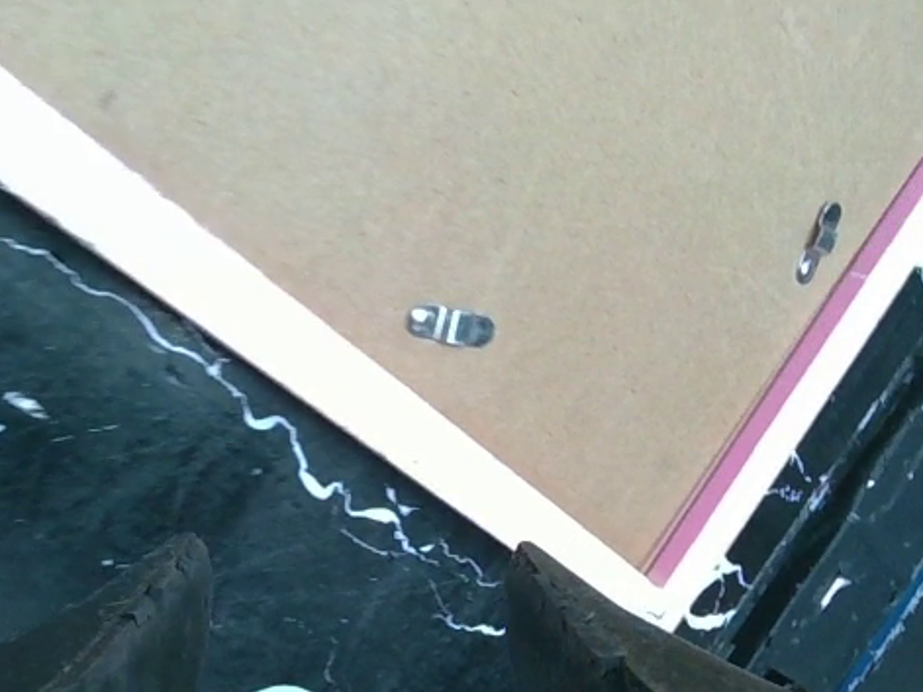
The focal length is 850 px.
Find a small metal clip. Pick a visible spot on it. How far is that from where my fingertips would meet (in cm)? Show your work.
Where the fingertips would meet: at (353, 556), depth ~ 14.9 cm
Small metal clip: at (824, 240), depth ~ 24.3 cm
Ahead = object depth - fingertip depth = 24.3 - 14.9 = 9.4 cm
Right of the fingertips ~ 13.5 cm
Down from the fingertips ~ -8.0 cm
Total distance = sqrt(ahead**2 + right**2 + down**2) = sqrt(9.4**2 + 13.5**2 + (-8.0)**2) = 18.3 cm
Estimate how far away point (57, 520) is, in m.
0.177
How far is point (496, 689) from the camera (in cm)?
25.0
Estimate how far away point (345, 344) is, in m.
0.175
